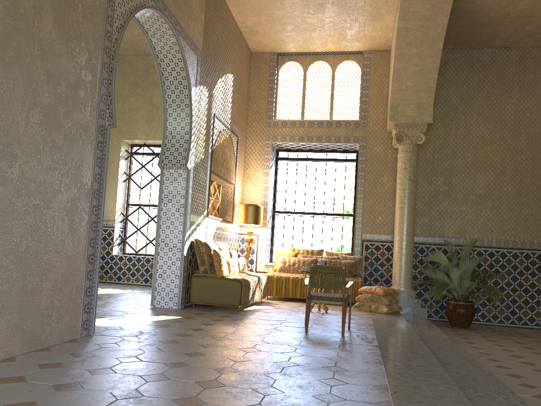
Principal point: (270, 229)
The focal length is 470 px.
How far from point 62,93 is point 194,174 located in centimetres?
498

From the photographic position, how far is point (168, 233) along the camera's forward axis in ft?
34.2

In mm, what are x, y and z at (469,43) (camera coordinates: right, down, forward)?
(5962, -5558, 14022)

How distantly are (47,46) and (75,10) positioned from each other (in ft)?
2.78

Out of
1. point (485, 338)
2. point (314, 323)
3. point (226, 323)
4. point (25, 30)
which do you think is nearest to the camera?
point (25, 30)

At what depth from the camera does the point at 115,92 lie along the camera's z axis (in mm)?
16430

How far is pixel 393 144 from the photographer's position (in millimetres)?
14258

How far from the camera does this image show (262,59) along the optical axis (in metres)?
15.5

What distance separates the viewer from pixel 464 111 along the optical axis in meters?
14.3

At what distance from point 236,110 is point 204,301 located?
6265 millimetres

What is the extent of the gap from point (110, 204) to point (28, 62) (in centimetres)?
1127

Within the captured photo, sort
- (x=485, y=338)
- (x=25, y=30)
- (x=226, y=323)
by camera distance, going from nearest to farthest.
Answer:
(x=25, y=30)
(x=226, y=323)
(x=485, y=338)

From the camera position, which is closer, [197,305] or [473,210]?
[197,305]

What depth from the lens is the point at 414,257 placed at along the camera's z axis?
46.7 feet

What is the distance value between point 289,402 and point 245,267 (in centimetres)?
858

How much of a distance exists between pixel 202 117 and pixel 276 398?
8.14 meters

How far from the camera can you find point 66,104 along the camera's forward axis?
606 centimetres

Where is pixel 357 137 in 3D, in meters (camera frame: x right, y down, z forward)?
(2.76, -2.89, 14.78)

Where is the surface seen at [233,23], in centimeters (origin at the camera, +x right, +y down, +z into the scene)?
(-106, -583, 1326)

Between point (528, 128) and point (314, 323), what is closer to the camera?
point (314, 323)

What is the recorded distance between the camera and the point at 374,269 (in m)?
14.4

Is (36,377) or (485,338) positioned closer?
(36,377)

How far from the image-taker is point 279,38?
14465 millimetres
